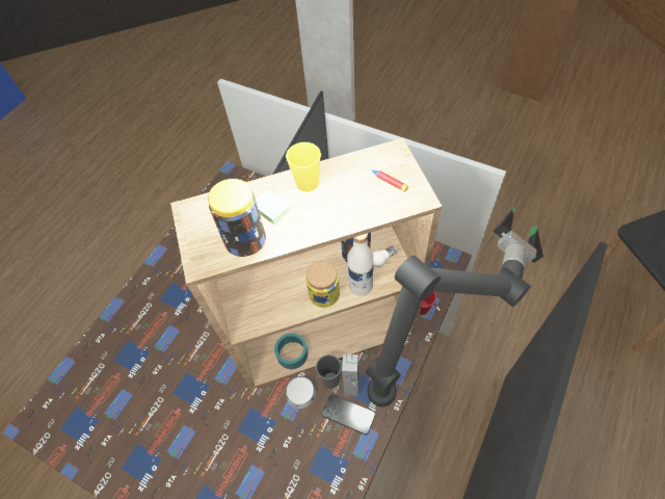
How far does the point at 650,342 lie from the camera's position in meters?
2.372

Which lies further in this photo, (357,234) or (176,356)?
(176,356)

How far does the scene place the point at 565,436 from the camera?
85.39 inches

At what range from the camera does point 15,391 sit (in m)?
2.411

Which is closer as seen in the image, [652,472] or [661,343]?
[652,472]

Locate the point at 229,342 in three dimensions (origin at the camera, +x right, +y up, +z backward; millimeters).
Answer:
(-244, -220, -1196)

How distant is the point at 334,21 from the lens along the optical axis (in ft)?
8.912

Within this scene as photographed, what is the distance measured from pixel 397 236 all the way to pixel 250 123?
0.816 m

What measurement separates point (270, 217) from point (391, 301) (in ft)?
2.337

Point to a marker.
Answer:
(391, 180)

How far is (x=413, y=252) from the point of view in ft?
4.101

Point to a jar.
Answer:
[237, 217]

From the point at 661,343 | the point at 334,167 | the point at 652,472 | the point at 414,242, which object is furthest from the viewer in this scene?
the point at 661,343

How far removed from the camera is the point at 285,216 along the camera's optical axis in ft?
3.346

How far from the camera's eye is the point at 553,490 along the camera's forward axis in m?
2.059

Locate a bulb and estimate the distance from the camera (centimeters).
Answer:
(383,256), 128.2 centimeters

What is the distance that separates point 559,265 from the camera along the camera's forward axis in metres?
2.621

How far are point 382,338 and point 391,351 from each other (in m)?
0.347

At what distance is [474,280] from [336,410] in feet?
2.005

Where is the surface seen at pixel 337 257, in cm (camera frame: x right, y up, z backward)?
(1.2, -2.0, -132.9)
